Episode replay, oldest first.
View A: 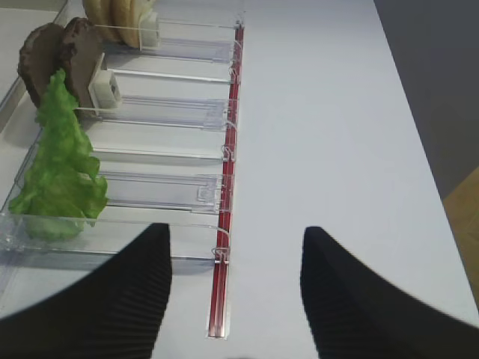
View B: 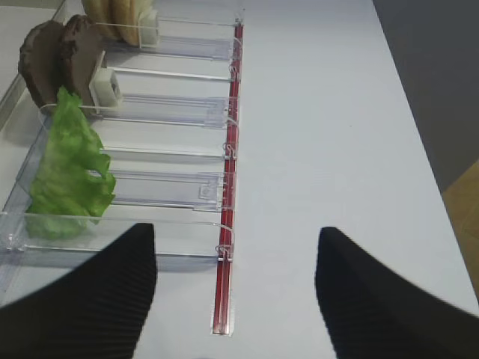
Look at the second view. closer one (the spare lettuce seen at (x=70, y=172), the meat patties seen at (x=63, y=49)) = the spare lettuce
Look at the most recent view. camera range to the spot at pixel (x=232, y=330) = 270 millimetres
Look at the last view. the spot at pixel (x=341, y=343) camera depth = 98 millimetres
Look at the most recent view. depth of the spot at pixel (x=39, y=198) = 282 millimetres
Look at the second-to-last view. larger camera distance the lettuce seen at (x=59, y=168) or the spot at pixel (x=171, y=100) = the spot at pixel (x=171, y=100)
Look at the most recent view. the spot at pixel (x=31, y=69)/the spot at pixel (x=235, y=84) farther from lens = the spot at pixel (x=235, y=84)
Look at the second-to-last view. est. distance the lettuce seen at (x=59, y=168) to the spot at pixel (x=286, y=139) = 218 millimetres
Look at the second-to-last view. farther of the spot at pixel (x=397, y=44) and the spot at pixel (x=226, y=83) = the spot at pixel (x=397, y=44)
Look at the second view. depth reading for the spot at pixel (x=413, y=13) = 607 millimetres
